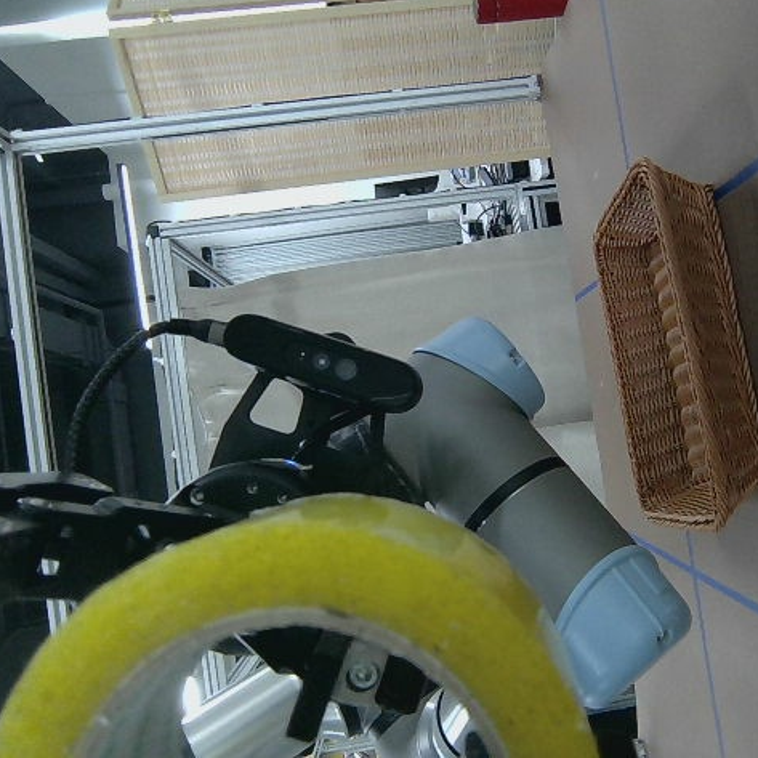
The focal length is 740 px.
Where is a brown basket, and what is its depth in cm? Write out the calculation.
Pixel: (693, 372)
Edge pixels: (637, 162), (714, 527)
Apparent span = sqrt((714 - 637)^2 + (527 - 162)^2) = 373 px
Real span ≈ 32.9 cm
Distance = focal length * real span / apparent span = 740 * 32.9 / 373 = 65.3 cm
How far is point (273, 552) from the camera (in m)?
0.10
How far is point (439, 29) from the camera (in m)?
1.71
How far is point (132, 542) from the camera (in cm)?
26.5
